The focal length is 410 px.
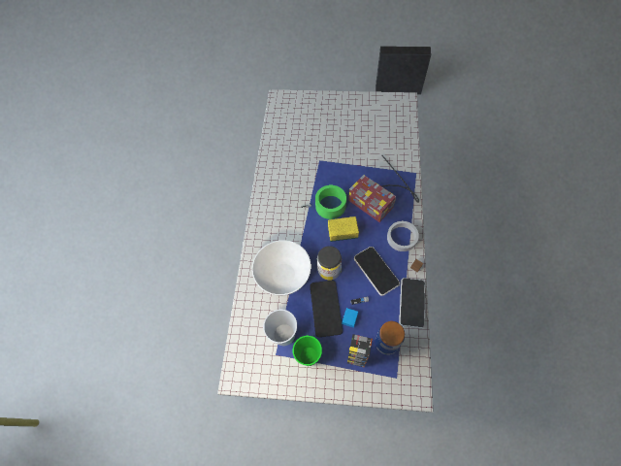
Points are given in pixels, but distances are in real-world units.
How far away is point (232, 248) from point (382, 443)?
3.540 feet

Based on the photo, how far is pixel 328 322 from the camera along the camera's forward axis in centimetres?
112.8

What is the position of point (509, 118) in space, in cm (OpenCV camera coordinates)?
(111.4, -63.7, 226.4)

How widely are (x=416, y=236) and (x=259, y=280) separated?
0.485m

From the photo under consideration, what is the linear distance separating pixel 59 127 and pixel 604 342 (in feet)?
9.885

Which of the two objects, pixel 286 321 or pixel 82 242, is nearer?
pixel 286 321

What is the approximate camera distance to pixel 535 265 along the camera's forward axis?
73.71 inches

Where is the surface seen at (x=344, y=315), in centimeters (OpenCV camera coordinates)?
(9.5, 22.7, 112.1)

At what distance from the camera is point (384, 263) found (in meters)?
1.199

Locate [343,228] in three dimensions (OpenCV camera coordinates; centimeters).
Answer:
(9.8, -1.3, 122.3)

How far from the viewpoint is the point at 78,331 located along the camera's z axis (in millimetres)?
1837

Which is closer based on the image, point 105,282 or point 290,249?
point 290,249

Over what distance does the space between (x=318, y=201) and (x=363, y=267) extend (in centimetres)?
24.7

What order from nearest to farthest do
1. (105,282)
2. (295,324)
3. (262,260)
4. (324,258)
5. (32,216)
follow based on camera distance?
1. (295,324)
2. (324,258)
3. (262,260)
4. (105,282)
5. (32,216)

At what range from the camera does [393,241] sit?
1.213m

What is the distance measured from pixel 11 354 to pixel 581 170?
288.0 cm

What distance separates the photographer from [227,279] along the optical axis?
1.916 m

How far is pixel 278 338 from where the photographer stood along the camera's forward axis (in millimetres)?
1119

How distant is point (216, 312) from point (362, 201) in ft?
3.132

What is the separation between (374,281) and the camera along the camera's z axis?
1.176 m

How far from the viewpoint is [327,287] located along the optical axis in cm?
117.4

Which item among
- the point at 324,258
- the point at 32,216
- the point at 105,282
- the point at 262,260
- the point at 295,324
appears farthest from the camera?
the point at 32,216

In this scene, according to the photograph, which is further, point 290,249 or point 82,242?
point 82,242
